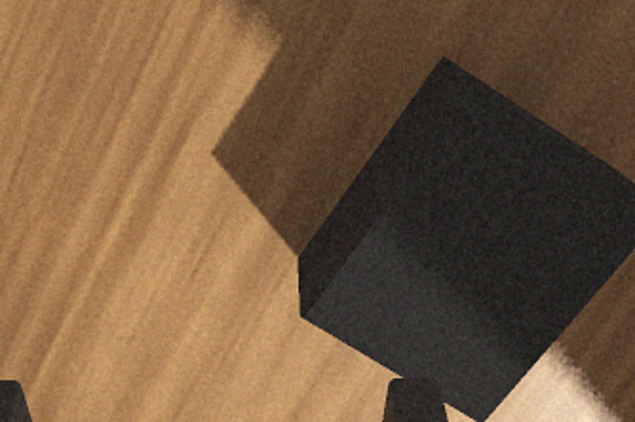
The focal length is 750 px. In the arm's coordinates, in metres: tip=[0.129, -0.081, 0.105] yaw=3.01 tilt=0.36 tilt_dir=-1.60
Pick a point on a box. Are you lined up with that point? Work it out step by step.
Box: at (468, 242)
Going straight down, the gripper lands at: (242, 184)
Error right in the picture ≈ 0.057 m
Error up in the picture ≈ -0.003 m
Picture right, in the arm's axes = (cos(yaw), sin(yaw)) = (cos(3.01), sin(3.01)) = (-0.991, 0.131)
Picture up, in the arm's axes = (-sin(yaw), cos(yaw)) = (-0.131, -0.991)
Move = error right × picture right + error up × picture up = 0.057 × (-0.991, 0.131) + (-0.003) × (-0.131, -0.991) = (-0.056, 0.010) m
Target = tip + move = (0.129, -0.081) + (-0.056, 0.010) = (0.073, -0.071) m
Distance to move = √((-0.056)² + 0.010²) = 0.057 m
Lined up (within 0.02 m)? 0.057 ≥ 0.02, so no
